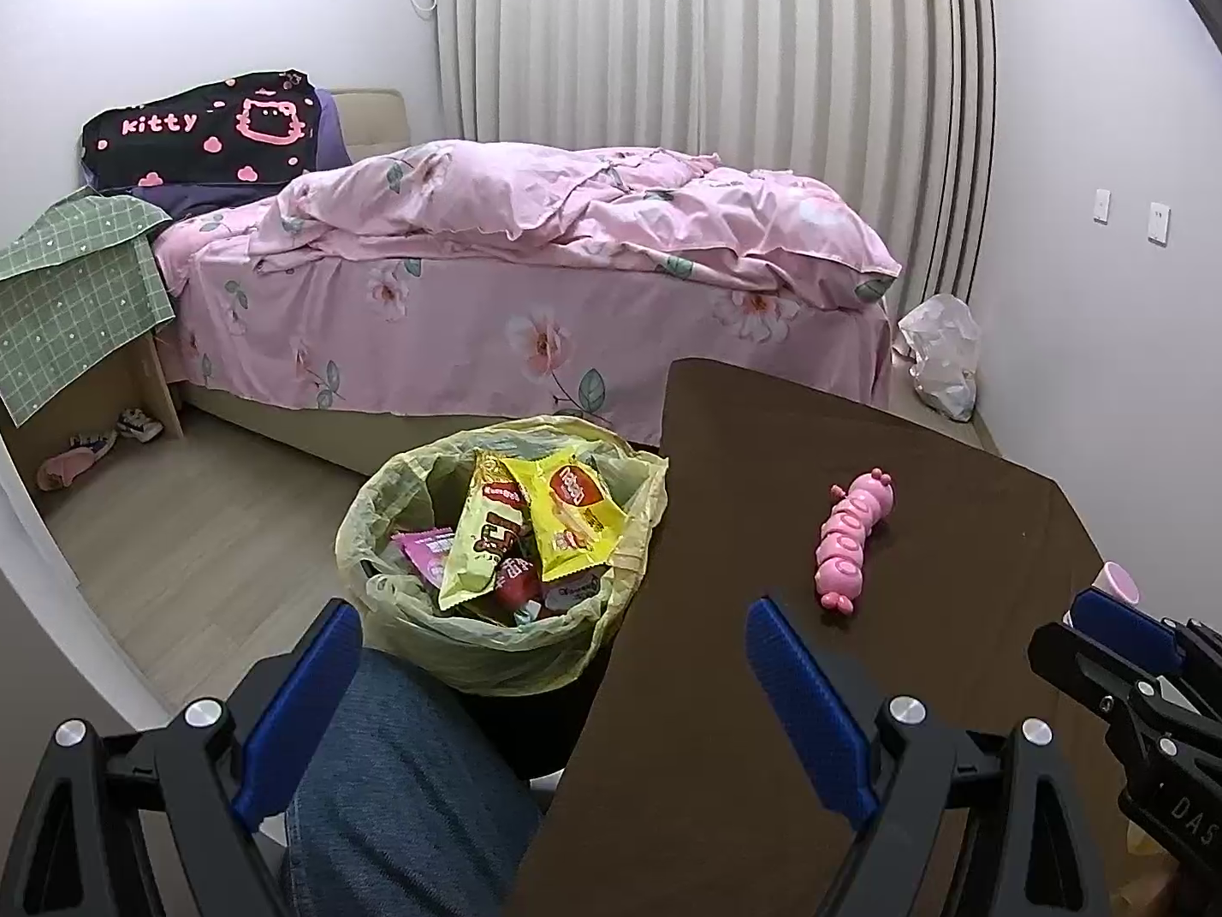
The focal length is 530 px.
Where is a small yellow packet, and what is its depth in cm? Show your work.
Pixel: (578, 521)
Endpoints: (531, 519), (610, 496)
Size in the image = sqrt((610 - 531)^2 + (519 - 496)^2) = 82 px
Physical size: about 5.8 cm
Distance = focal length * physical size / size in the image = 530 * 5.8 / 82 = 37.5 cm
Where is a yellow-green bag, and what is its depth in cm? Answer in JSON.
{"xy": [420, 486], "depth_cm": 41.1}
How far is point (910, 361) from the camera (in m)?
1.831
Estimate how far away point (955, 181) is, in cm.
146.9
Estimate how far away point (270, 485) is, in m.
1.203
